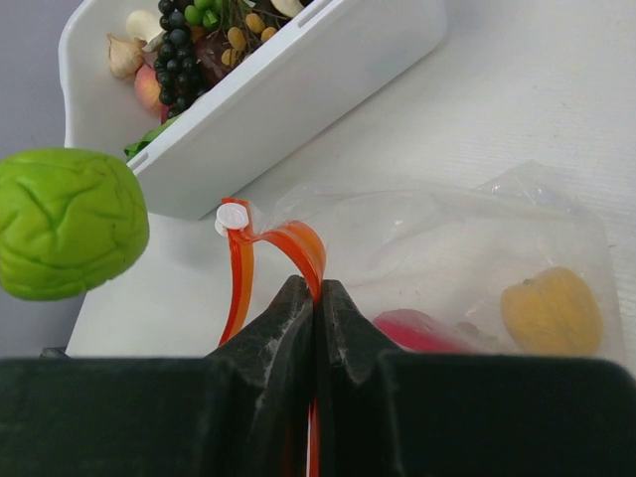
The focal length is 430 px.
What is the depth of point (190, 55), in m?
0.497
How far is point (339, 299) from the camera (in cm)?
12.3
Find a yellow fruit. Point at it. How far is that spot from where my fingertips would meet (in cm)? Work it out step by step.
Where the fingertips would meet: at (314, 289), depth: about 14.9 cm
Yellow fruit: at (549, 305), depth: about 31.2 cm
Forward = object depth - fingertip depth = 31.2 - 14.9 = 16.3 cm
Right of the fingertips: about 16.9 cm
Down from the fingertips: about 3.2 cm
Total distance = sqrt(forward^2 + right^2 + down^2) = sqrt(16.3^2 + 16.9^2 + 3.2^2) = 23.7 cm
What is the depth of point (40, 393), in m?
0.033
